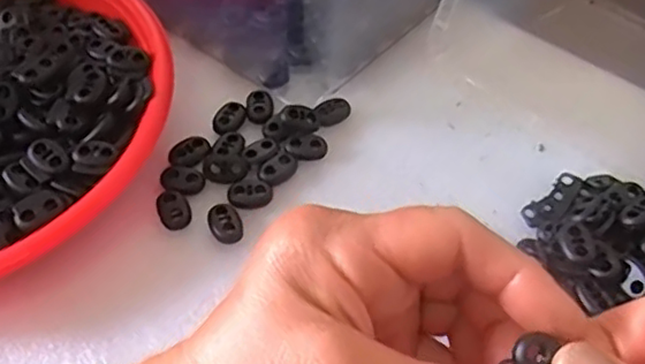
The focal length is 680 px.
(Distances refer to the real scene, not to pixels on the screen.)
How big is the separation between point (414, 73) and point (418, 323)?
19.1 cm

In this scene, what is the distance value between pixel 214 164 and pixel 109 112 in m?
0.06

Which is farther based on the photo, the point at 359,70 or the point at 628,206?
the point at 359,70

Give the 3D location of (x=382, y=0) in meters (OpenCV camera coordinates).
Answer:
(0.036, -0.108, 0.407)

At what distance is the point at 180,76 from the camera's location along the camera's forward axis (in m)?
0.38

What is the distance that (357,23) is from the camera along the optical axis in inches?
15.47

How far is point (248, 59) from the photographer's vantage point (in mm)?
387

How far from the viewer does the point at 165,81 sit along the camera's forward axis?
340 mm

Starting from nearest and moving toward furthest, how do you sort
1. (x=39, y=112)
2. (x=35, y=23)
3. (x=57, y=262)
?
1. (x=57, y=262)
2. (x=39, y=112)
3. (x=35, y=23)

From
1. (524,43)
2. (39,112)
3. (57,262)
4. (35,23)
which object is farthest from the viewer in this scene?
(524,43)

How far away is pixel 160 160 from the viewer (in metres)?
0.34

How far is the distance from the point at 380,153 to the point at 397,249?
0.530 ft

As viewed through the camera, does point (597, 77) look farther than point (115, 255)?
Yes

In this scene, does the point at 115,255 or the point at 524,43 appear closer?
the point at 115,255

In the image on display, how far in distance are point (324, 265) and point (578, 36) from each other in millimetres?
343

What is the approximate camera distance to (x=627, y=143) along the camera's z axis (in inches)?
14.38

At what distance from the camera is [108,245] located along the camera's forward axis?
12.27 inches

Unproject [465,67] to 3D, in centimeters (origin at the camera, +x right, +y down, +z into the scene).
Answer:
(8.2, -6.6, 39.2)

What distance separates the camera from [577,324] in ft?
0.67

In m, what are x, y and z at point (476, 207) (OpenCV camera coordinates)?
(0.077, 0.013, 0.343)

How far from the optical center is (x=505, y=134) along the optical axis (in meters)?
0.37

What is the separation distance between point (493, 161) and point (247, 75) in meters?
0.14

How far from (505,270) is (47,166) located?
216 mm
